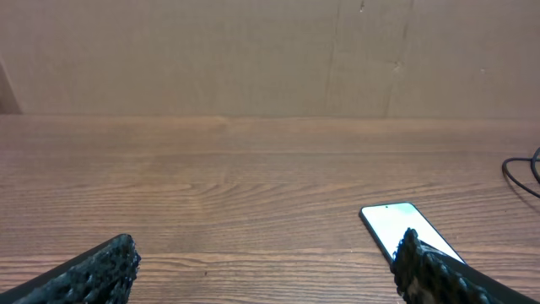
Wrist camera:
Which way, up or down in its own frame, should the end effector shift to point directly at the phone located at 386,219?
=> down
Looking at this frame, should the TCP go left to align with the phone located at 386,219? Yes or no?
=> no
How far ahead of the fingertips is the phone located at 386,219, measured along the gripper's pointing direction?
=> 19.7 cm
